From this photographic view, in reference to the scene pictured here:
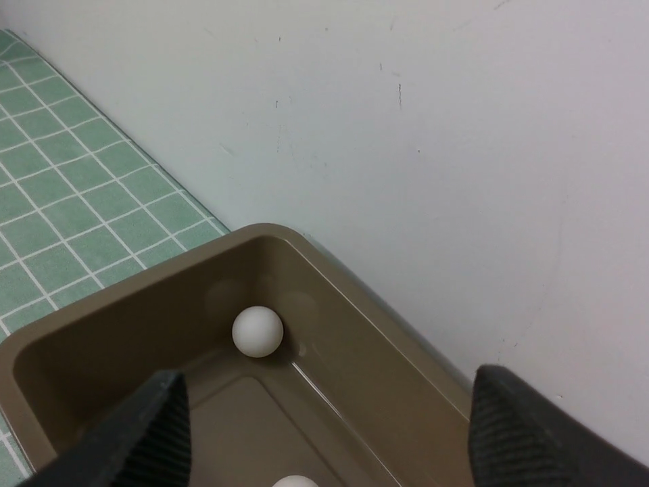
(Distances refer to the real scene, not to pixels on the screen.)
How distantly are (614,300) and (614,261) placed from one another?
2.4cm

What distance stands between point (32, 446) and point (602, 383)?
327mm

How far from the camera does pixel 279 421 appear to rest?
18.09 inches

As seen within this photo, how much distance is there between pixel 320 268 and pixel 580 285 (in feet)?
0.610

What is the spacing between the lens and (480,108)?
0.352 m

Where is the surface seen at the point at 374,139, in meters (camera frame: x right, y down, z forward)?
(0.034, -0.070, 0.418)

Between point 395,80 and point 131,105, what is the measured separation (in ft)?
1.173

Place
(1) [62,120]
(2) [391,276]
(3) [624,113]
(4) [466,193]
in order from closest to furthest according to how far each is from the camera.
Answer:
(3) [624,113] < (4) [466,193] < (2) [391,276] < (1) [62,120]

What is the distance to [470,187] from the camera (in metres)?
0.379

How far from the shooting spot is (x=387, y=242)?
0.452m

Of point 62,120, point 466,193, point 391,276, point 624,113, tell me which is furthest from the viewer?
point 62,120

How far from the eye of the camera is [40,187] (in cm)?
59.8

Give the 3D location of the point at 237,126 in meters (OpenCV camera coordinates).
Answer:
(-0.074, -0.100, 0.521)

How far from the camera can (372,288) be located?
485 millimetres

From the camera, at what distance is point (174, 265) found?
0.441 meters

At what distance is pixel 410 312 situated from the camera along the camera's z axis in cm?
46.5

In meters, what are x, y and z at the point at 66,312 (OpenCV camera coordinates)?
(-0.168, 0.045, 0.397)

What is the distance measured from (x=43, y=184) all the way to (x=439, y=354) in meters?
0.415

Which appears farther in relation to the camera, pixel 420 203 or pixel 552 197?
pixel 420 203

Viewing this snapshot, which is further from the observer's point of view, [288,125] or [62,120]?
[62,120]

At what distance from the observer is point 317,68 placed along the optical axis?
1.400ft

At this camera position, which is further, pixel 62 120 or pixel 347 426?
pixel 62 120

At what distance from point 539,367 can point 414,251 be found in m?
0.112
